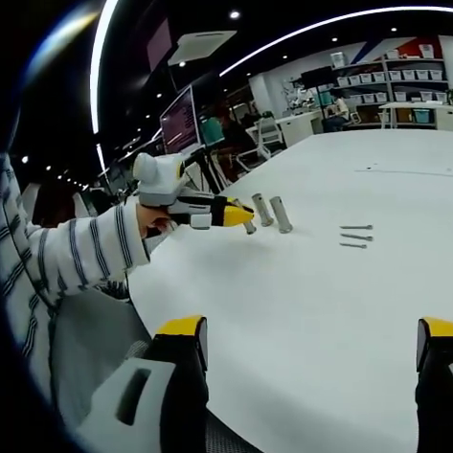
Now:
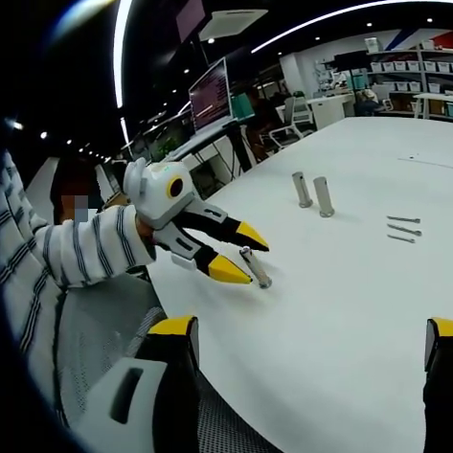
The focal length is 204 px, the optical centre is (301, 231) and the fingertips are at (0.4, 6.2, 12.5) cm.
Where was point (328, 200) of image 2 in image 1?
[285, 217]
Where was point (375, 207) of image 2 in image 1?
[330, 219]
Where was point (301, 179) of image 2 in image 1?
[260, 200]
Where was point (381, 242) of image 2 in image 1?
[334, 251]
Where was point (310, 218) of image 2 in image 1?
[271, 236]
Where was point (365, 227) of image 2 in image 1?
[320, 239]
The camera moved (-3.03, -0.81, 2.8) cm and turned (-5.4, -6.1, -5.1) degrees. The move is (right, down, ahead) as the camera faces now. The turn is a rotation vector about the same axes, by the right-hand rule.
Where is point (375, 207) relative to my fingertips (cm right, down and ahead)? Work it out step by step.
Match in image 1: (330, 219)
Lens distortion: too large to triangulate
Depth ≈ 32.3 cm
Right of the camera ≈ 12.4 cm
Down from the camera ≈ -4.0 cm
Offset = (right, down, depth) - fingertips = (12.4, -4.0, 32.3) - (0.4, 6.2, 12.5) = (12.0, -10.2, 19.8) cm
Between the fingers? no
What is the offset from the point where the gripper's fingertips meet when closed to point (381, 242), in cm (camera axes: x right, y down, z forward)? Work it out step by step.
Match in image 1: (334, 251)
Lens distortion: too large to triangulate
Depth ≈ 26.1 cm
Right of the camera ≈ 10.8 cm
Down from the camera ≈ 1.5 cm
Offset = (right, down, depth) - fingertips = (10.8, 1.5, 26.1) - (0.4, 6.2, 12.5) = (10.4, -4.7, 13.6) cm
Between the fingers? no
